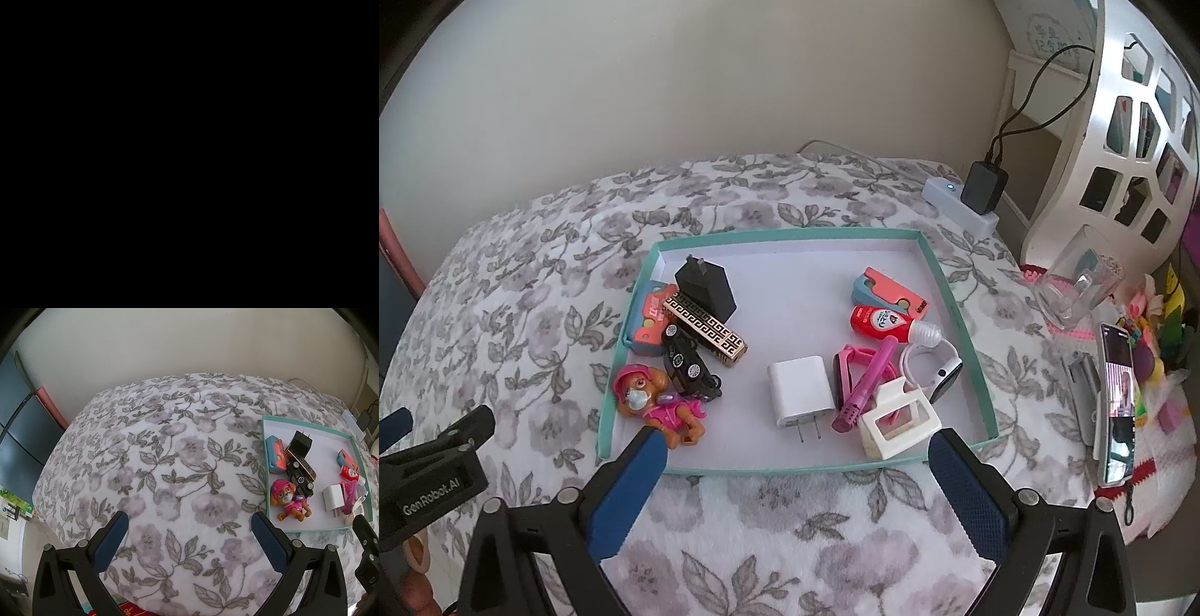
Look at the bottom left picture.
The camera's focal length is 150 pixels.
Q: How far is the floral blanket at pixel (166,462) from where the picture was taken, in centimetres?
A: 29.0 cm from the camera.
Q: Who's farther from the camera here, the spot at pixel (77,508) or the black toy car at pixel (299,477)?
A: I think the spot at pixel (77,508).
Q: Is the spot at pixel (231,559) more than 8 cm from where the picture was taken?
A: yes
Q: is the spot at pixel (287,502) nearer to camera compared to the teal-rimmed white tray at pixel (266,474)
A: yes
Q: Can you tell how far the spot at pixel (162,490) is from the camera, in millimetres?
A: Depth: 260 mm.
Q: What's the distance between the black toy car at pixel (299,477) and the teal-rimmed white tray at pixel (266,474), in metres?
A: approx 0.060 m
